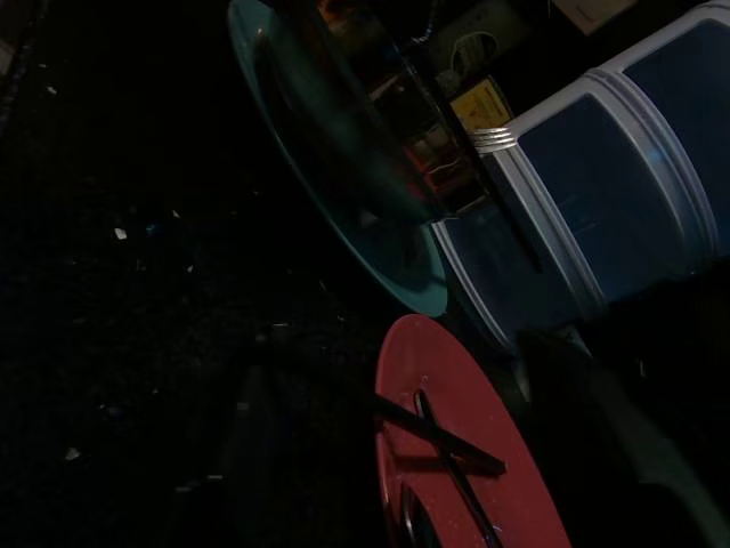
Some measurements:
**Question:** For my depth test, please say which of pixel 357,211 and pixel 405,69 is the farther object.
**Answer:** pixel 357,211

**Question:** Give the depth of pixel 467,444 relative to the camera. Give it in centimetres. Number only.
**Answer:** 22.0

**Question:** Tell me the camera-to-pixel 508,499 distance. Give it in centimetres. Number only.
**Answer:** 25.3

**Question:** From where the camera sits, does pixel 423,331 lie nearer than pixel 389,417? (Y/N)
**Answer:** N

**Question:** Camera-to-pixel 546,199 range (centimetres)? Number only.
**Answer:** 46.5

